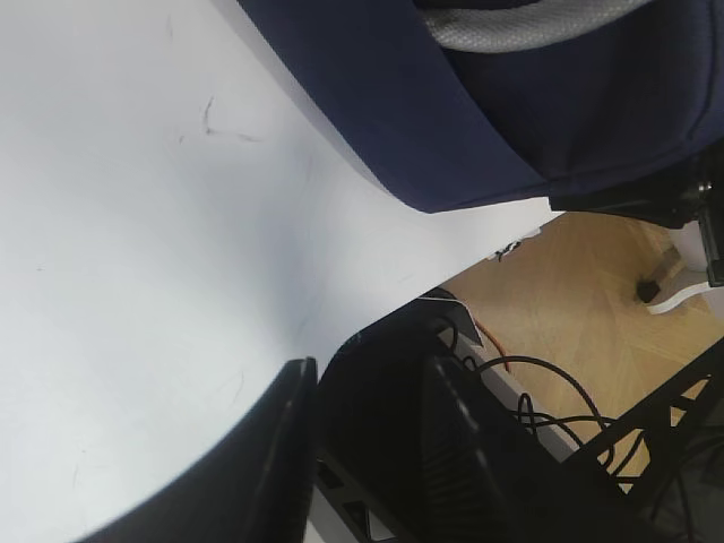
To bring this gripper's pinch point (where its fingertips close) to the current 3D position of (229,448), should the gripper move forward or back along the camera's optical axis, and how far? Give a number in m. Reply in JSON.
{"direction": "back", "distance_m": 0.038}

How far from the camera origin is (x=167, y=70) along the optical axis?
30.7 centimetres

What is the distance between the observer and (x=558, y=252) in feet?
3.958

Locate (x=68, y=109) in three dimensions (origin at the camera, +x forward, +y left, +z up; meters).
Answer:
(0.293, 0.153, 0.075)

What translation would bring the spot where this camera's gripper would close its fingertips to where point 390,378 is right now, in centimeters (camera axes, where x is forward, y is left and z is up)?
(63.8, -3.7, -13.9)

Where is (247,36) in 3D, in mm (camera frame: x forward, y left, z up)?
(321, 66, 124)

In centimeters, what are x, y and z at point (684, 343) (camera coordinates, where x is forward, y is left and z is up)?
(137.1, -78.8, -22.1)

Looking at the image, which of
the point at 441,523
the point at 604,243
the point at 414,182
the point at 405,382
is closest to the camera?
the point at 441,523

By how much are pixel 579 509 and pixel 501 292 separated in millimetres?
1112

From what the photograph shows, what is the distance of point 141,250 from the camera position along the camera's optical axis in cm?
30.9

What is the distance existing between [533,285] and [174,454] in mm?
983

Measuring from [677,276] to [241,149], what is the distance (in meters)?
1.269

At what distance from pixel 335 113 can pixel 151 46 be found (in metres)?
0.107

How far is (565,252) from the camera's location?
121.4 cm

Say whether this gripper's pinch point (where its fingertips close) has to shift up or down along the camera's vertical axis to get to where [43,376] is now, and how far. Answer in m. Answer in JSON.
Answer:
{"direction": "down", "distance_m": 0.033}

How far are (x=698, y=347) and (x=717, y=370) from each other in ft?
3.367

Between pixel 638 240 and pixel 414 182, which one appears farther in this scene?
pixel 638 240

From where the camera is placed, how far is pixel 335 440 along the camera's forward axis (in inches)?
28.87

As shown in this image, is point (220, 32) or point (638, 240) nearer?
point (220, 32)

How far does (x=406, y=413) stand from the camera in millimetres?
718

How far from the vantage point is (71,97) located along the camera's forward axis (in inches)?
11.57

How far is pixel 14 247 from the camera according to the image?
0.288m

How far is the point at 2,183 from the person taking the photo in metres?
0.285

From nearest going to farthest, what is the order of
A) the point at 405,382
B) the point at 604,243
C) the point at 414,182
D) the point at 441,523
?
1. the point at 441,523
2. the point at 414,182
3. the point at 405,382
4. the point at 604,243

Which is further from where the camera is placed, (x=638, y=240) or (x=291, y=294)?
(x=638, y=240)

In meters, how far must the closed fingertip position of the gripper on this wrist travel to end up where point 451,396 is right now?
0.028

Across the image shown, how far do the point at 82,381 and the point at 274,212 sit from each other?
13.9 cm
